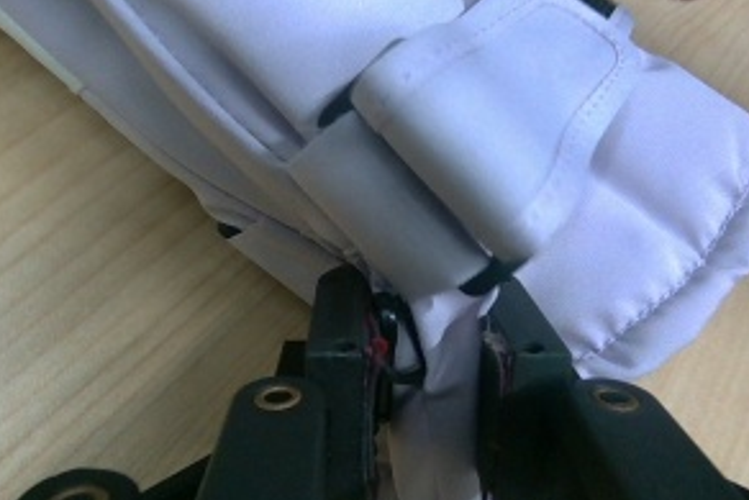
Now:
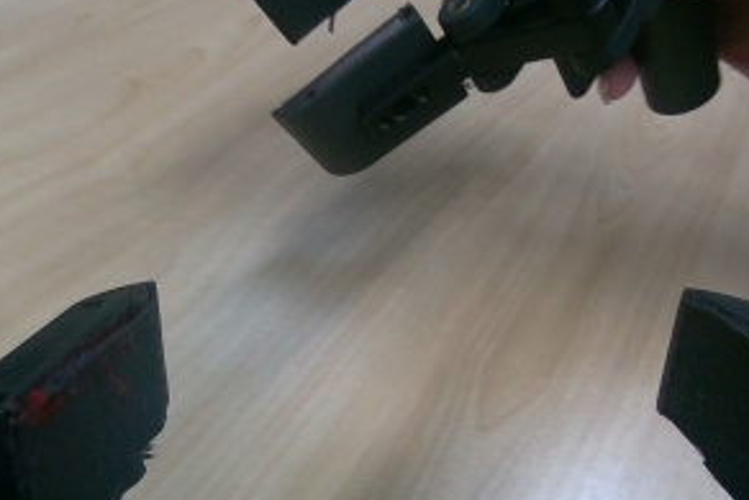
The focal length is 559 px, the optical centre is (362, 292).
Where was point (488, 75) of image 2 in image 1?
moved
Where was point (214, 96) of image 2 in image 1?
out of view
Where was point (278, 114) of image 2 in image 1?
moved
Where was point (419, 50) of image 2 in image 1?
moved
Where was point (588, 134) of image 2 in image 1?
hidden
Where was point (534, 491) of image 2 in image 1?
out of view
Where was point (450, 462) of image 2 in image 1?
out of view
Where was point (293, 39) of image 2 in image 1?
out of view
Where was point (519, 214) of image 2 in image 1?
hidden
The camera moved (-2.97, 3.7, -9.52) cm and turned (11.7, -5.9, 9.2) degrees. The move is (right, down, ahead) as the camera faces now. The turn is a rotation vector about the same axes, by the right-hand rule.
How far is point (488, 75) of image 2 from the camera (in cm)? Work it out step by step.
Match in image 1: it moved, so can't triangulate
Estimated depth ~ 12.3 cm
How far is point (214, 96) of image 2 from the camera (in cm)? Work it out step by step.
Match in image 1: out of view, so can't triangulate
Estimated depth ~ 27.8 cm
